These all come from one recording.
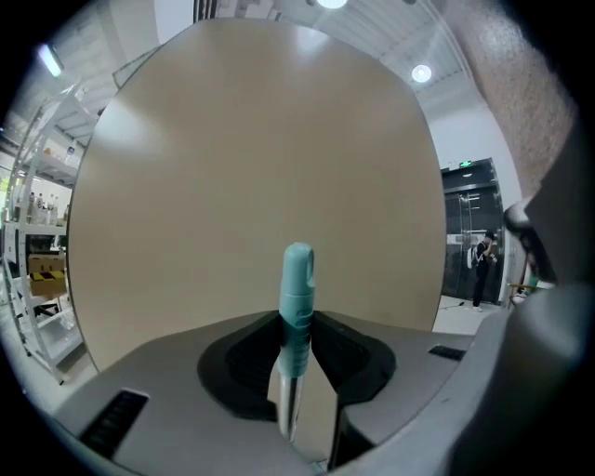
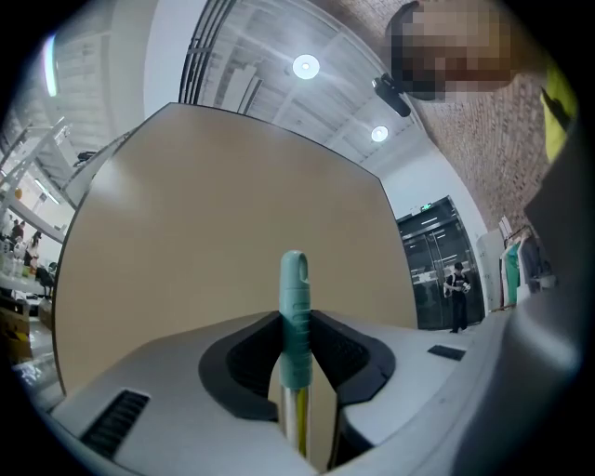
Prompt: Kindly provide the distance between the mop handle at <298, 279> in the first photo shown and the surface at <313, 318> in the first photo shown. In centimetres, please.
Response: 3.5 centimetres

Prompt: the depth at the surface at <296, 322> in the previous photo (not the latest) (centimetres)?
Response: 8.9 centimetres

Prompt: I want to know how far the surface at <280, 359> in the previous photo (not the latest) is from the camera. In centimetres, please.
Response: 9.6 centimetres

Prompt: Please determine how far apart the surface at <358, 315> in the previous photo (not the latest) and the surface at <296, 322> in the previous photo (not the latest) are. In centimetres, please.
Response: 16.0 centimetres

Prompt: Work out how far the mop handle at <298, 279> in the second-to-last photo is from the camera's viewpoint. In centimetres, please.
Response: 8.6 centimetres

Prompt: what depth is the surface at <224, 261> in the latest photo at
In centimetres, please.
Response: 18.2 centimetres

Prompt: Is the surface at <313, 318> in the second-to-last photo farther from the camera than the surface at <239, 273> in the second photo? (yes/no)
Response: No

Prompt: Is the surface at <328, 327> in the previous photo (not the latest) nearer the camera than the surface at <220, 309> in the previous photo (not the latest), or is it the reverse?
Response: The surface at <328, 327> in the previous photo (not the latest)

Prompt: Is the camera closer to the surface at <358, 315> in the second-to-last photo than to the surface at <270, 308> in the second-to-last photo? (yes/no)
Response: No

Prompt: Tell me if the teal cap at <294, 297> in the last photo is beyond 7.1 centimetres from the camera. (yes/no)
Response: Yes

